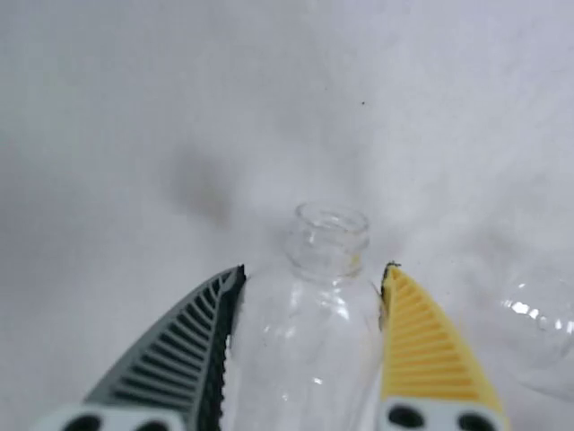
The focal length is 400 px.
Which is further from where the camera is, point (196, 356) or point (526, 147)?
point (526, 147)

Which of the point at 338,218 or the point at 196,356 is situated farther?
the point at 338,218

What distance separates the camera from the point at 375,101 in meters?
0.13

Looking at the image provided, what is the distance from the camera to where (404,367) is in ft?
0.30

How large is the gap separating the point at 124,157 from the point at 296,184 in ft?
0.18

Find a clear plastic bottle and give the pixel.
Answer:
(314, 323)

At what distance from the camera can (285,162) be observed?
5.14 inches

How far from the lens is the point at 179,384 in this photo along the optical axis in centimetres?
8.2

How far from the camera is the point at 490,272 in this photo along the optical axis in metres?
0.15

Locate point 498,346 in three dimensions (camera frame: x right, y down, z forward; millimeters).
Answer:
(80, 49, 155)

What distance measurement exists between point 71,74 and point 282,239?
0.08 m

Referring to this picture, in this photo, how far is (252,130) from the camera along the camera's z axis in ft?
0.42

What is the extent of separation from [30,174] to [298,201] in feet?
0.28

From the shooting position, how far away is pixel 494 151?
13.3 cm

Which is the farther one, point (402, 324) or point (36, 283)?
point (36, 283)

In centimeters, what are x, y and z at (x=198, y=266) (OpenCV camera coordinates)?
(-3.1, 1.7, 14.0)

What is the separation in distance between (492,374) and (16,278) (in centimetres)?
17.9

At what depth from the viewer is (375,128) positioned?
0.13m
